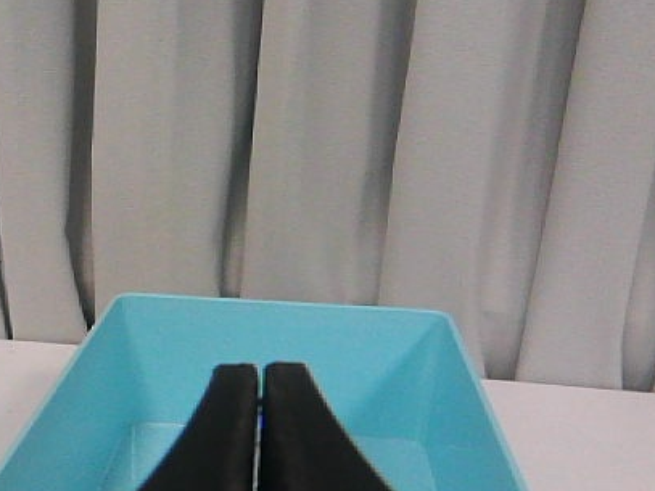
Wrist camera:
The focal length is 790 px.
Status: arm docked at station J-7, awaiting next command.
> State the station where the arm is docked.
The arm is docked at station J-7.
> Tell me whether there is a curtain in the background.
Yes, a curtain hangs across the background.
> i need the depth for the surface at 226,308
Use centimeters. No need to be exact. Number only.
55
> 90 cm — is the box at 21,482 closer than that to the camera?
yes
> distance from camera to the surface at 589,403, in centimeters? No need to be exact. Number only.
66
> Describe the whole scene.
An open turquoise bin sits on a pale surface, with dark gripper fingers reaching in from the bottom of the view. Behind it, a light grey curtain hangs in vertical folds.
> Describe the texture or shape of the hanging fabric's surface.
Broad vertical folds
